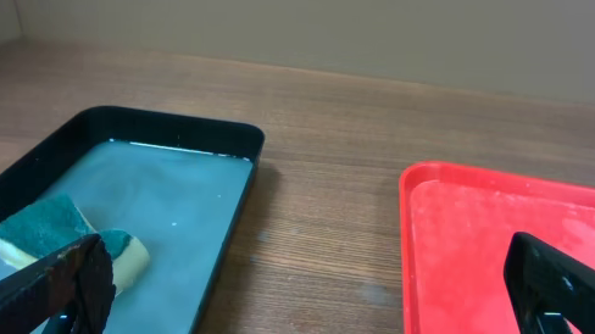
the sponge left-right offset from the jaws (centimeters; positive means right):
-17.9
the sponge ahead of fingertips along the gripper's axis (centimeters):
14.0
